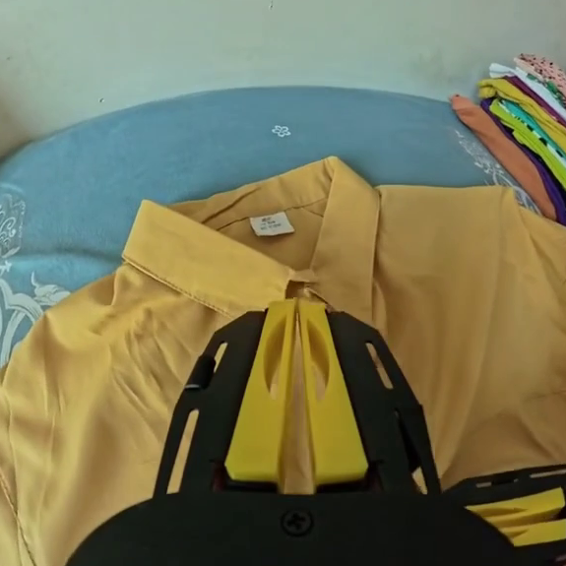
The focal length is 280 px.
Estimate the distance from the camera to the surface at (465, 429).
Approximately 25.6 cm

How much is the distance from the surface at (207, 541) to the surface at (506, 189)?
Approximately 67.1 cm

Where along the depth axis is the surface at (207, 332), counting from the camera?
Approximately 26.4 cm

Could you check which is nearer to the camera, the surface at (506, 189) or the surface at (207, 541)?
The surface at (207, 541)

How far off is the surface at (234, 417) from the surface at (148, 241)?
Approximately 23.9 cm

